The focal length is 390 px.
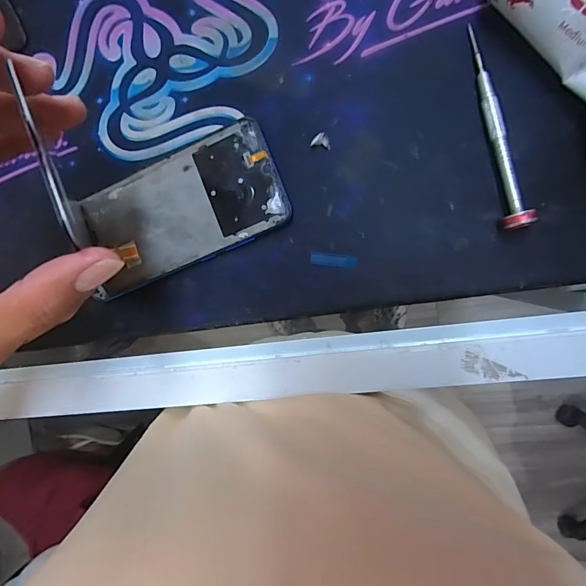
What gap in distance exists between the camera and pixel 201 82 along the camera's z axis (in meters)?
0.264

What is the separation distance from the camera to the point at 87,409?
0.293 metres

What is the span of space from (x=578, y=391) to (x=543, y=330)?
1.268 meters

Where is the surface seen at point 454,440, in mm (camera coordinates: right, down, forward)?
(115, 105, 278)

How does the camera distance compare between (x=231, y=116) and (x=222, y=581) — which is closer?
(x=222, y=581)

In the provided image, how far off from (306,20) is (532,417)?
53.92 inches

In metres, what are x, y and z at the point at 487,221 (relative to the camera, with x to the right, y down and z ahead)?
(0.118, -0.043, 0.238)

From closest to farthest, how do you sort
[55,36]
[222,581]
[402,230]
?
[222,581] < [402,230] < [55,36]

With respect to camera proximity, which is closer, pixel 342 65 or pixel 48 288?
pixel 48 288

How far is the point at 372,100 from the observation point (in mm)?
247

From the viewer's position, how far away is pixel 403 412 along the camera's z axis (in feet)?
0.875

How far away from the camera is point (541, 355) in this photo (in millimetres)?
241

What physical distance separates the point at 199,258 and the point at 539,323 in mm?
222

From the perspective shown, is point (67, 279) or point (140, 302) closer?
point (67, 279)

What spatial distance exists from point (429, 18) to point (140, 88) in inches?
7.62

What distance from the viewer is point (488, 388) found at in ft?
3.712

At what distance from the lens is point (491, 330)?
24.7 cm

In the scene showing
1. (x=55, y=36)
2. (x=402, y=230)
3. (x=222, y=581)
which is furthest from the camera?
(x=55, y=36)

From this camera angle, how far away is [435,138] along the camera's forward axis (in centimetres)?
24.2

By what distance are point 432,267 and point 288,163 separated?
0.113 metres

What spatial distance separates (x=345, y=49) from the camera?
0.247 meters

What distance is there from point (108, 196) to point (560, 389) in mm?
1385

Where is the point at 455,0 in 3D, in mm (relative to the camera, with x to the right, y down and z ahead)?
(97, -176, 235)
